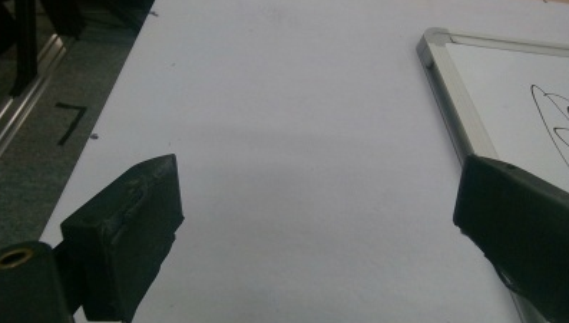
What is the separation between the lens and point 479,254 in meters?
0.160

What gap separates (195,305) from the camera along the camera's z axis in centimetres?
12.9

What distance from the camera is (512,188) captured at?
0.253 ft

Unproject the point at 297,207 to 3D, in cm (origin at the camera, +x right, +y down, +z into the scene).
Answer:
(0.7, 2.4, 16.3)

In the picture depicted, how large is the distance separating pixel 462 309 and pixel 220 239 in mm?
118

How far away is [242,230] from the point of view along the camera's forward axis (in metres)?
0.151

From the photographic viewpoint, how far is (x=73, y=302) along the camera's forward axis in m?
0.059

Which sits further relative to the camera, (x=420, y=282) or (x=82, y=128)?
(x=82, y=128)

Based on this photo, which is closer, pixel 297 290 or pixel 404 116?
pixel 297 290

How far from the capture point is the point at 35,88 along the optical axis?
1.000 m

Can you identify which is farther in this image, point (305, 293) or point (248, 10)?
point (248, 10)

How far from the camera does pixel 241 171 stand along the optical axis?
0.561ft

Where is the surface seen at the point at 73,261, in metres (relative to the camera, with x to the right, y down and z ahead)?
(-0.041, 0.020, 0.060)

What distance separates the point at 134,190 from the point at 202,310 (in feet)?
0.261

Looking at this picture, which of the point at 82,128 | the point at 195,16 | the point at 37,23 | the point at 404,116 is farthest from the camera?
the point at 37,23

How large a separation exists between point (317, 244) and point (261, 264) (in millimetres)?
29

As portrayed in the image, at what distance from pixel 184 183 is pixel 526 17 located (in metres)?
0.382

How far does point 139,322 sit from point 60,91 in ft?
3.811

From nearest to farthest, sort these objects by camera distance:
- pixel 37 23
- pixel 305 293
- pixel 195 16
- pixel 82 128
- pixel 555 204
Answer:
1. pixel 555 204
2. pixel 305 293
3. pixel 195 16
4. pixel 82 128
5. pixel 37 23

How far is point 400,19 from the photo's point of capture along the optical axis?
0.289 m

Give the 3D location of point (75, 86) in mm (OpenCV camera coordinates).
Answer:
(-701, -250, 1038)

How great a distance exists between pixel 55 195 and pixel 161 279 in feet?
2.860

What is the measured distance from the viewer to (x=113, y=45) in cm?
118.0
